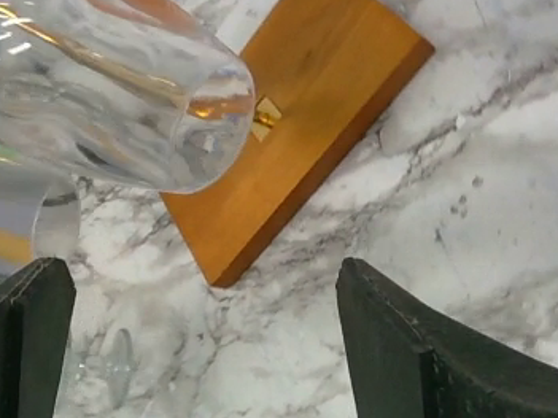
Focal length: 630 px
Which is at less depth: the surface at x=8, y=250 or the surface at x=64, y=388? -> surface at x=8, y=250
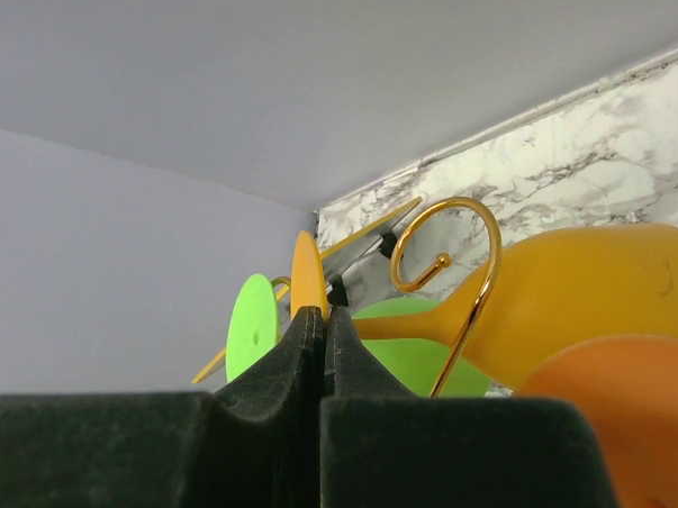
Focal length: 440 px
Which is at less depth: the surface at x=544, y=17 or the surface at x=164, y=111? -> surface at x=544, y=17
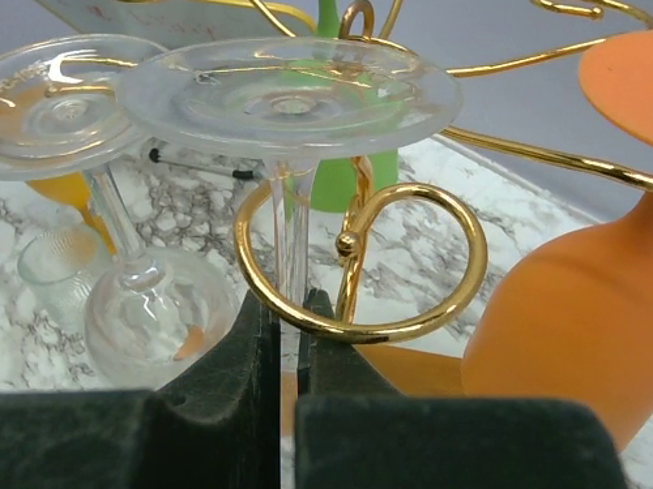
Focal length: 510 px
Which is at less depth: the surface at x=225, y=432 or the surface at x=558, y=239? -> surface at x=225, y=432
